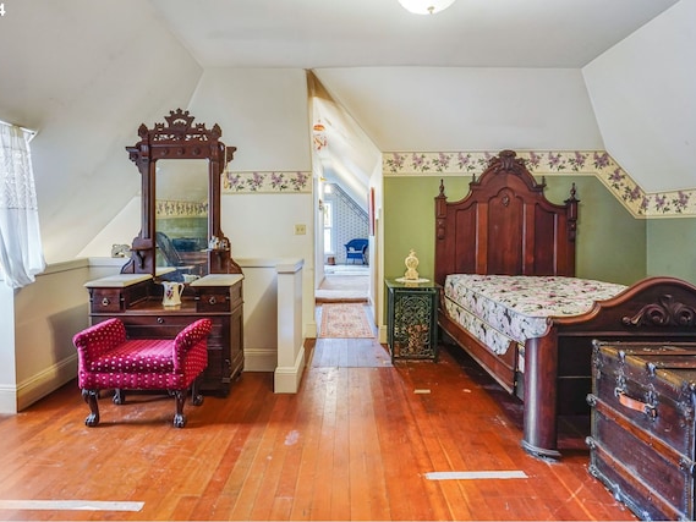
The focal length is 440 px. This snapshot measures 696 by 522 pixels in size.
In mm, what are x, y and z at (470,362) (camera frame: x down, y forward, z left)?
(885, 3867, -1065)

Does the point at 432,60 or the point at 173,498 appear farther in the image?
the point at 432,60

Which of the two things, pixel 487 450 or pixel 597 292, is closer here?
pixel 487 450

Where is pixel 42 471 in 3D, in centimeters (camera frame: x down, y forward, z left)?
(99, 205, 143)

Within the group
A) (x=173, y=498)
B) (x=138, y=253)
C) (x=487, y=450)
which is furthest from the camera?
(x=138, y=253)

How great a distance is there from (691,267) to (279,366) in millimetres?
3617

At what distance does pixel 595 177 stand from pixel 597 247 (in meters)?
0.69

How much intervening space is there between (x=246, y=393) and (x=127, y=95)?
240 cm

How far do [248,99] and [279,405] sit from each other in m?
2.67

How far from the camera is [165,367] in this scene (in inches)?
98.6

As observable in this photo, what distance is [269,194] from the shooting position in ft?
14.8

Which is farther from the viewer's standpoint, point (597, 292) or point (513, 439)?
point (597, 292)

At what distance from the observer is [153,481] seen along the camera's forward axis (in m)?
1.98

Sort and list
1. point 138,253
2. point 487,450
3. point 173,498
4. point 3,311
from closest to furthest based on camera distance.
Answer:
point 173,498 → point 487,450 → point 3,311 → point 138,253

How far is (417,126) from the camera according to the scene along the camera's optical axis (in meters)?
4.17

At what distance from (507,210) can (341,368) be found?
7.31 feet

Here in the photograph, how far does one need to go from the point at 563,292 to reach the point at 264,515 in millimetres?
2502

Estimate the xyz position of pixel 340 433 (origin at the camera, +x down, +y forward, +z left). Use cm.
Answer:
(98, 250, 4)

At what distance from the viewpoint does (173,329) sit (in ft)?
9.66

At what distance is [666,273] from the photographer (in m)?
4.22

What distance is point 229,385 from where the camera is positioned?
299 centimetres

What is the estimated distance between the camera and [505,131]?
4.21 m

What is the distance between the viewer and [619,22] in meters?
2.89
